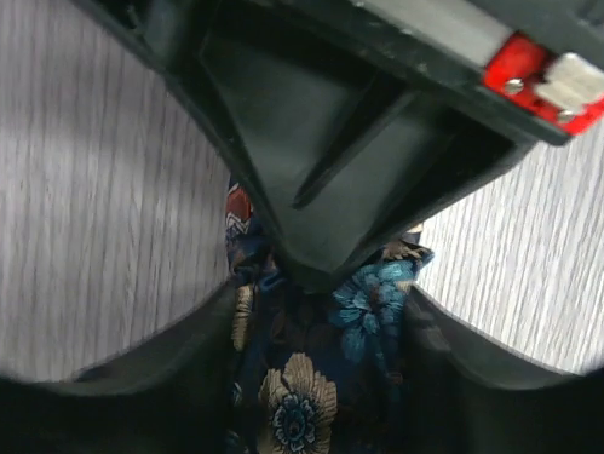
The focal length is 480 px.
* **the spot at (164, 5) camera distance:** 6.7 cm.
* **the spot at (424, 348) depth from viewpoint:** 9.1 cm.
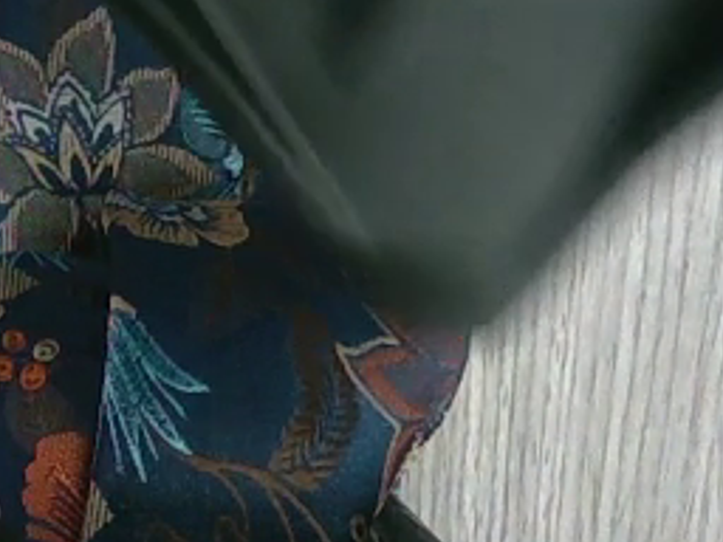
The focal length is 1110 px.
* **the spot at (40, 424) camera distance:** 9.8 cm.
* **the spot at (153, 300) depth from viewpoint:** 10.3 cm.
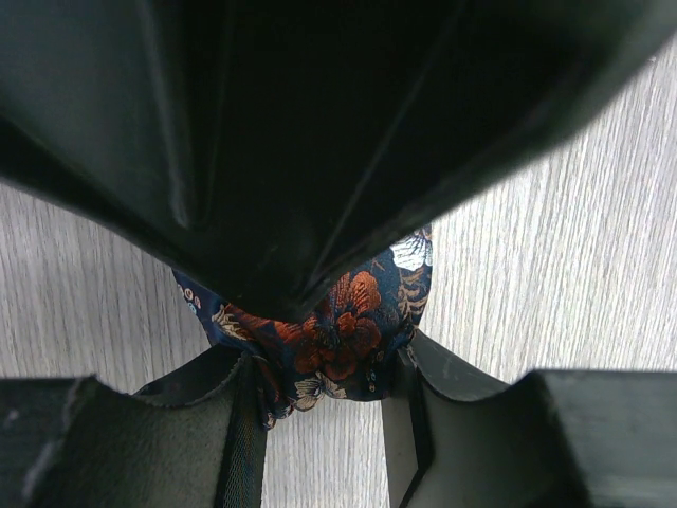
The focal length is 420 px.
* **the spot at (315, 181) camera distance:** 5.2 cm.
* **the spot at (540, 303) depth from viewpoint:** 17.5 cm.
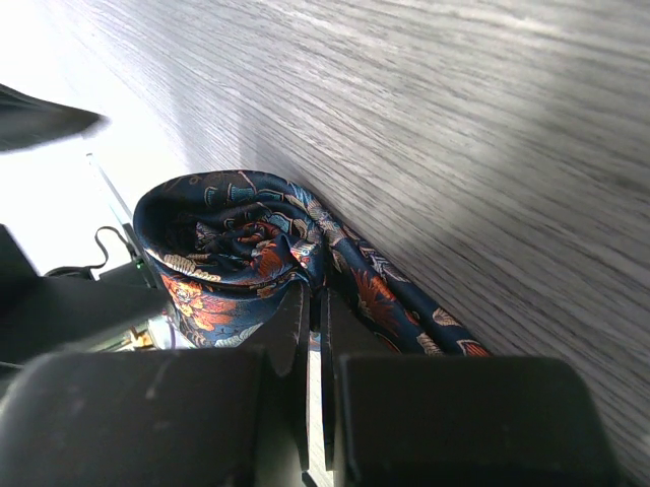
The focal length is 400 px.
* **the spot at (234, 141) camera distance:** 18.1 cm.
* **the spot at (226, 271) depth from viewpoint:** 12.9 cm.
